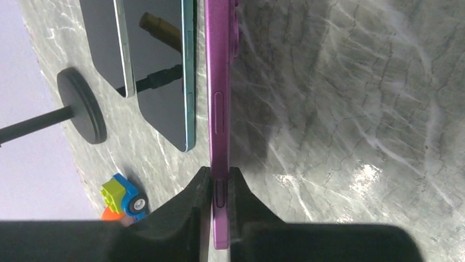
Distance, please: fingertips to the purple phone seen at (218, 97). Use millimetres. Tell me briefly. Roughly 50 mm.
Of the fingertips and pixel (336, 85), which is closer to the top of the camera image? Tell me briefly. Pixel (336, 85) is nearer the top of the camera image than the fingertips.
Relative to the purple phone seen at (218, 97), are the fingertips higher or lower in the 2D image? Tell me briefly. The fingertips are lower in the 2D image.
